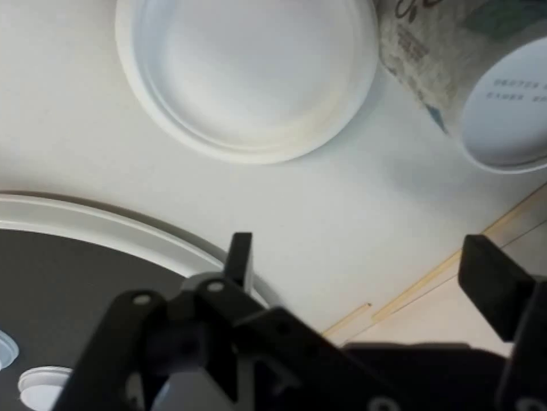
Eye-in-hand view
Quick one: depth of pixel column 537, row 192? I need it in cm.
33.9 centimeters
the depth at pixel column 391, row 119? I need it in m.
0.290 meters
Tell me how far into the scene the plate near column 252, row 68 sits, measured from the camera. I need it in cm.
26.3 centimeters
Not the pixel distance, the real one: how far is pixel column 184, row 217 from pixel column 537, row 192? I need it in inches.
11.4 inches
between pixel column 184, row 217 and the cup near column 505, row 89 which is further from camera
pixel column 184, row 217
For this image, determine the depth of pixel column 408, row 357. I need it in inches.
3.6 inches
